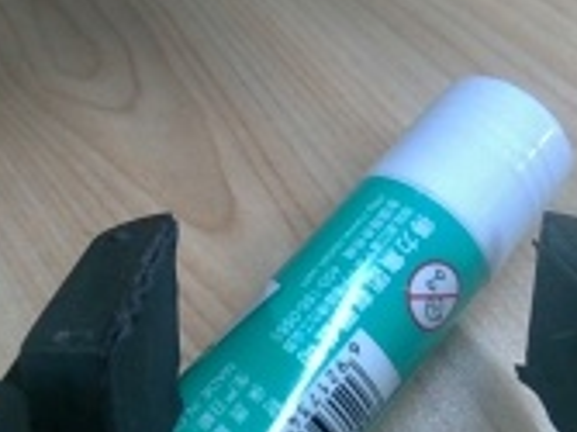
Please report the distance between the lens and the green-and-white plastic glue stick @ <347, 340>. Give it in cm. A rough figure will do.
10 centimeters
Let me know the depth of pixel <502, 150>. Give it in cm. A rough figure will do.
11 centimeters
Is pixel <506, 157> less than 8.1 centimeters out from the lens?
nope
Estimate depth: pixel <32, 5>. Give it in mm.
174 millimeters
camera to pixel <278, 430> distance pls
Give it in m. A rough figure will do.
0.10 meters
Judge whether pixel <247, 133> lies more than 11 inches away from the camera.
nope
